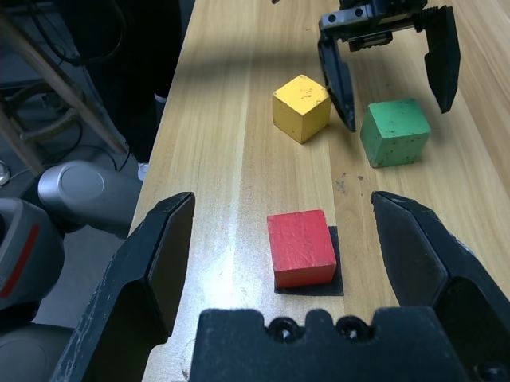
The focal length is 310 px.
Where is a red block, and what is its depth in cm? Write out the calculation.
Pixel: (301, 247)
Edge pixels: (297, 212), (307, 285)
Span in pixels = sqrt((307 - 297)^2 + (285 - 212)^2) = 74 px
Physical span ≈ 5.0 cm
Distance = focal length * physical span / span in pixels = 310 * 5.0 / 74 = 20.9 cm
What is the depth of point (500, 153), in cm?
26.4
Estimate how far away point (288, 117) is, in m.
0.282
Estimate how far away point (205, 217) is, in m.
0.257
